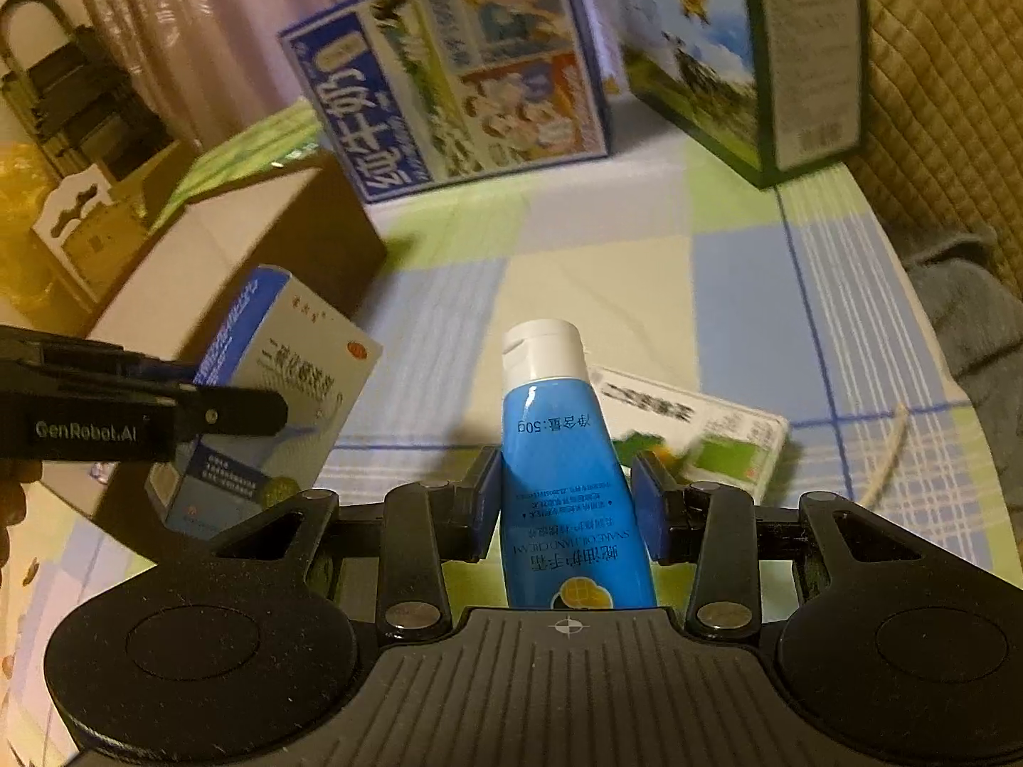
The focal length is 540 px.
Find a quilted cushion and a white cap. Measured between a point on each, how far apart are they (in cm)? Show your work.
Quilted cushion: pixel (970, 30), depth ≈ 41.1 cm
White cap: pixel (547, 347), depth ≈ 15.4 cm
Gap across the image ≈ 59.2 cm
Depth gap = 41.1 − 15.4 = 25.7 cm
Distance = √(gap across the image² + depth gap²) = √(59.2² + 25.7²) = 64.5 cm
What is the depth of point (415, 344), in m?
0.395
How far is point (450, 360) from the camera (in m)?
0.375
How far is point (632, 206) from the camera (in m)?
0.447
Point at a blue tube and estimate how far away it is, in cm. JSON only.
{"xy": [575, 550], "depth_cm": 12.4}
